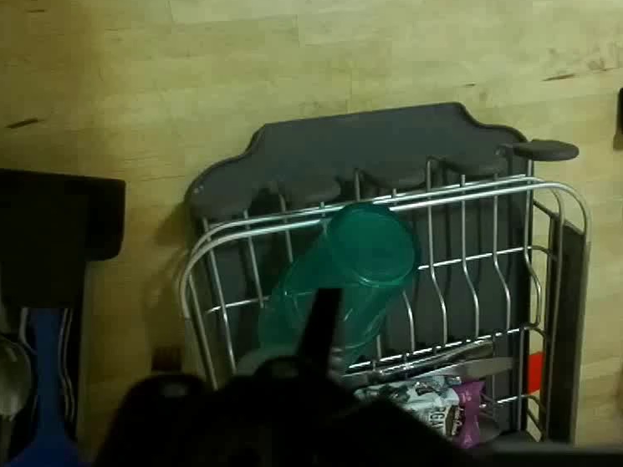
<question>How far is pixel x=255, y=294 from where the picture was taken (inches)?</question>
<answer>21</answer>
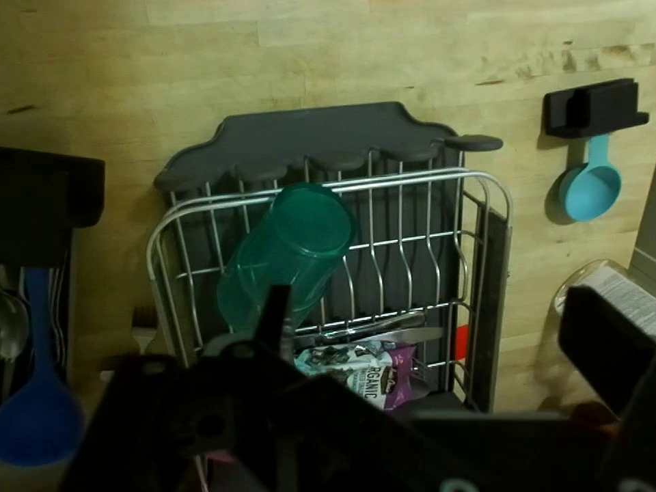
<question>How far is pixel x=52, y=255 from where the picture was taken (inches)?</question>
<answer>16</answer>
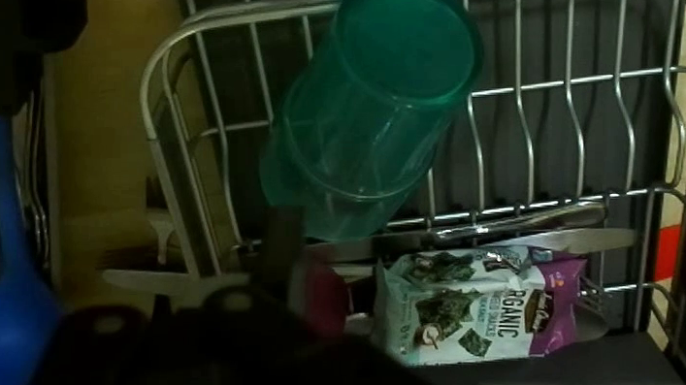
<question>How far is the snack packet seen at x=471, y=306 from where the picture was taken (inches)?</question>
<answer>18</answer>
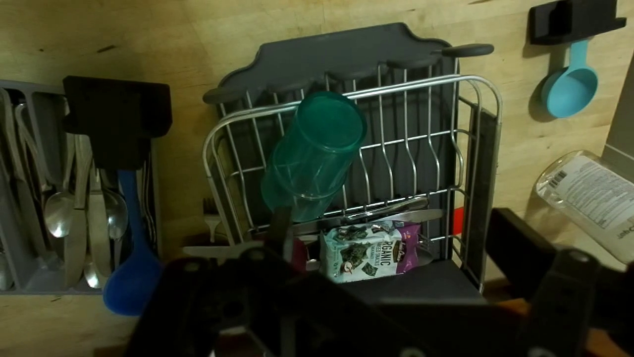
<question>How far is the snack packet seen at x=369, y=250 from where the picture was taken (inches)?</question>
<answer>19</answer>
